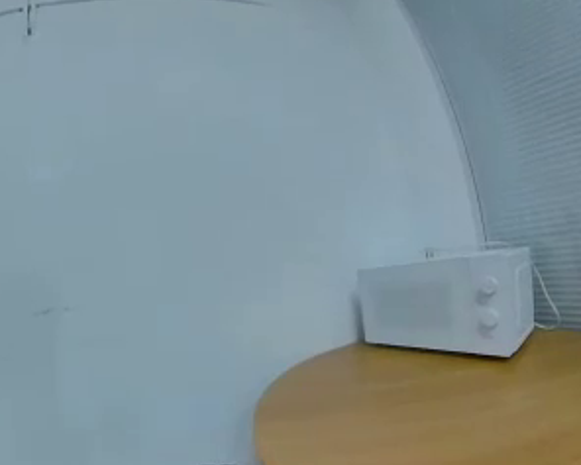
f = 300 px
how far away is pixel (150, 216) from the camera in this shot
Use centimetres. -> 69.6 centimetres
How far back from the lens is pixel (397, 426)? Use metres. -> 0.408 metres
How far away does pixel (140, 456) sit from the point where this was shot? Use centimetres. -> 54.0 centimetres
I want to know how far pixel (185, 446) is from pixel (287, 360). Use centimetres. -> 38.8 centimetres
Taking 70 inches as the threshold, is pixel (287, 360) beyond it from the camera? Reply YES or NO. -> NO
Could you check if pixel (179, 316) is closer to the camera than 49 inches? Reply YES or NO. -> YES
